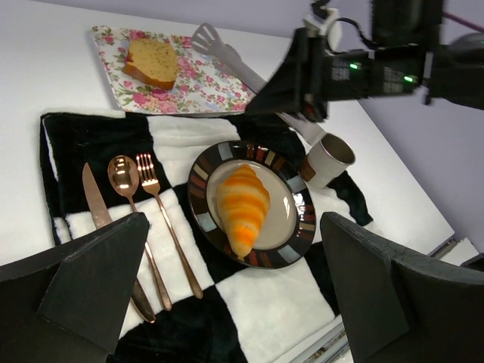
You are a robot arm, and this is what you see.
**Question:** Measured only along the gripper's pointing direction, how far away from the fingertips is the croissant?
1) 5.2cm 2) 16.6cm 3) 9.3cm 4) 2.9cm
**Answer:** 2

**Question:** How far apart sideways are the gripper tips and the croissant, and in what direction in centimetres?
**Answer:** Right 0.5cm.

